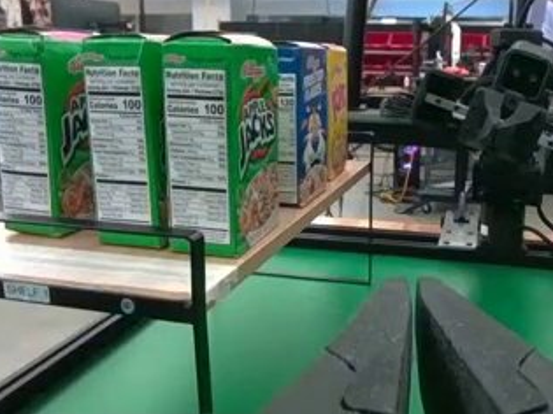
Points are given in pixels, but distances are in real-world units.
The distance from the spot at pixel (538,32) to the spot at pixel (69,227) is 540 mm.
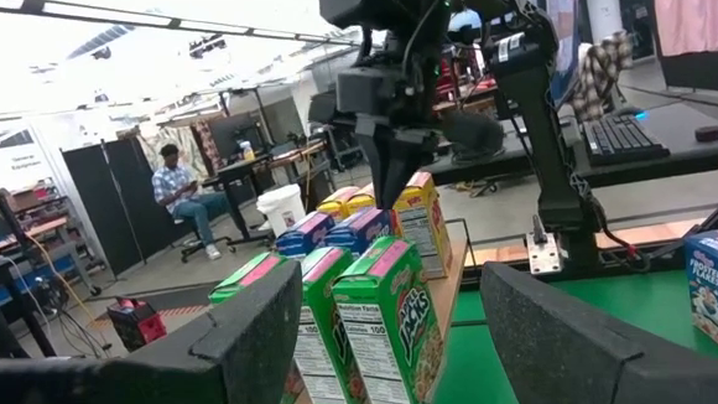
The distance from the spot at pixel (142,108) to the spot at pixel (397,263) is 5822 mm.
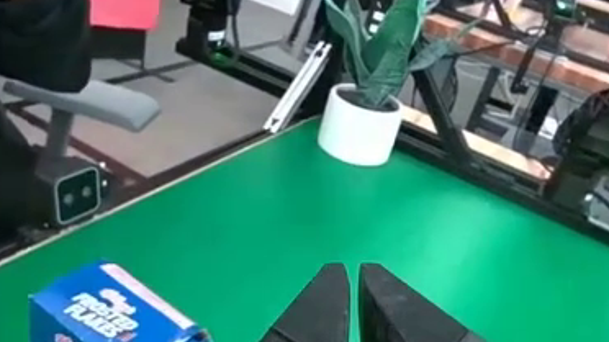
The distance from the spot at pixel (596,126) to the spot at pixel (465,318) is 294 mm.
